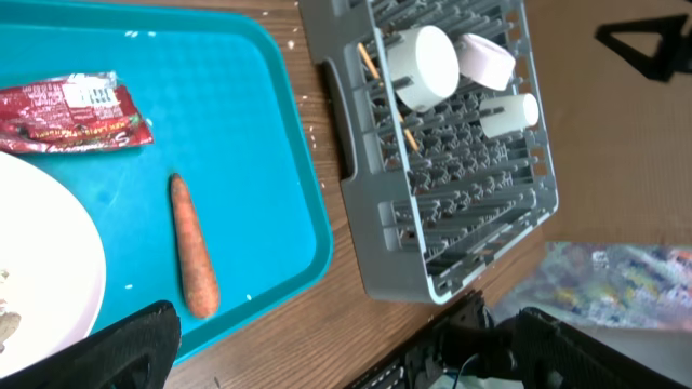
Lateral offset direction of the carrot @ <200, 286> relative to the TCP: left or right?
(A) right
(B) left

(B)

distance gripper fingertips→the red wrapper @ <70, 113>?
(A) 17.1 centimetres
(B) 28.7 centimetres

(B)

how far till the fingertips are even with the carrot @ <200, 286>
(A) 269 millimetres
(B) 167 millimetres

(B)

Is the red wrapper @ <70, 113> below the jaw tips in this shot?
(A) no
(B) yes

(A)

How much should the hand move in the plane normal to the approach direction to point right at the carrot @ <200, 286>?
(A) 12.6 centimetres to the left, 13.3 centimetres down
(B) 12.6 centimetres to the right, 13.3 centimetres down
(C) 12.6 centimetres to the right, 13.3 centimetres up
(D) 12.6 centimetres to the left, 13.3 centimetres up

(A)

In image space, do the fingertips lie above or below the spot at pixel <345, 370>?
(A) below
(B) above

(B)

